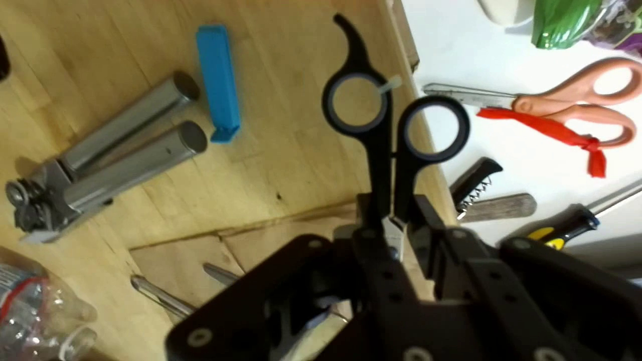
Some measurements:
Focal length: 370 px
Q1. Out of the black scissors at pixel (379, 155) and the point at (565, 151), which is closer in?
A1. the black scissors at pixel (379, 155)

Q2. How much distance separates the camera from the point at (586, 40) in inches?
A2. 11.8 inches

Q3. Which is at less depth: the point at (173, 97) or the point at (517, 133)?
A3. the point at (173, 97)

